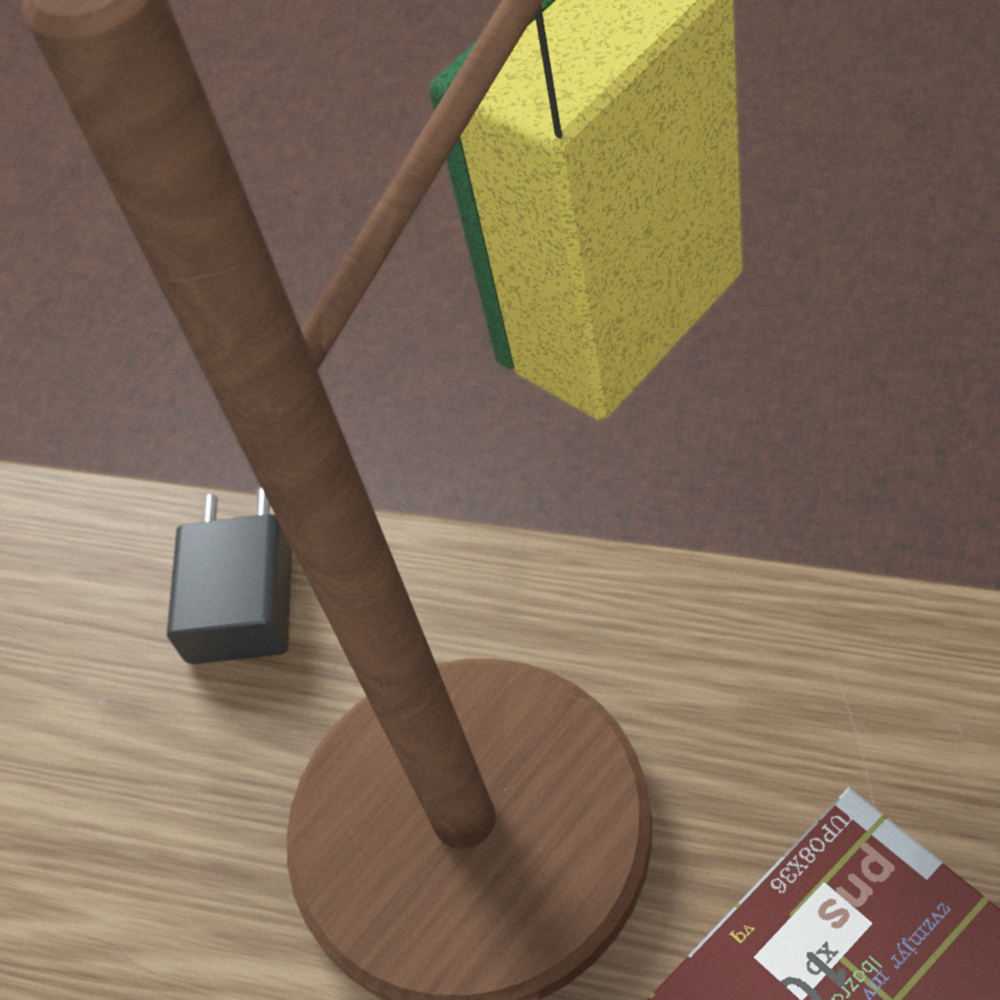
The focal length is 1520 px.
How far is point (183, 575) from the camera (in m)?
0.499
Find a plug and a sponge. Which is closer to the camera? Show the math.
Plug: pixel (230, 587), depth ≈ 49.4 cm
Sponge: pixel (604, 194), depth ≈ 33.6 cm
Depths: 33.6 < 49.4
Answer: sponge
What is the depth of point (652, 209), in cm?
35.6
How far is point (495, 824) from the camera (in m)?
0.444
